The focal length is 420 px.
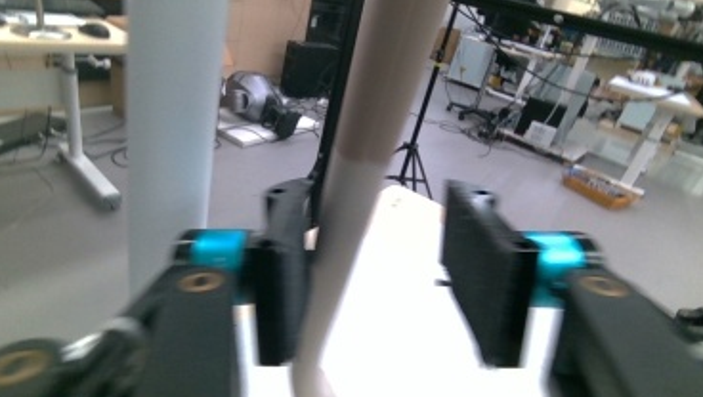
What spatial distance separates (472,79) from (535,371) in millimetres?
4562

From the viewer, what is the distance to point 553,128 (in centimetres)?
336.7

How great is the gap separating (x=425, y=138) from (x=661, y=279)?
1.667 metres

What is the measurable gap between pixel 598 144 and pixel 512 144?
1.241 meters

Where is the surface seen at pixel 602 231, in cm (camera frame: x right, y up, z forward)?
(143.8, -19.1, 241.9)

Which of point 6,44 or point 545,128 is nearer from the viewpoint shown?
point 6,44

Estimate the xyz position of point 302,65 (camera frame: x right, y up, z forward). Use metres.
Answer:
(-0.382, 1.035, 3.208)

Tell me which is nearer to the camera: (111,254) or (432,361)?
(432,361)

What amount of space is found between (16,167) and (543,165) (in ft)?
10.705

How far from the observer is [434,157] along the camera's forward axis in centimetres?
283.3

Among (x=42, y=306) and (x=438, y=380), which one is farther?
(x=42, y=306)

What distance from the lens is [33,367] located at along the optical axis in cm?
4.9

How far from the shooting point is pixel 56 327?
1064mm

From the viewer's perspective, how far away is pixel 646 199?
309.0 centimetres

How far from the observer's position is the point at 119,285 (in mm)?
1237

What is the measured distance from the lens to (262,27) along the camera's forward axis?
3.047 meters

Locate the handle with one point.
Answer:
[362, 157]

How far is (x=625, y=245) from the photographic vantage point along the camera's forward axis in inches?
91.54
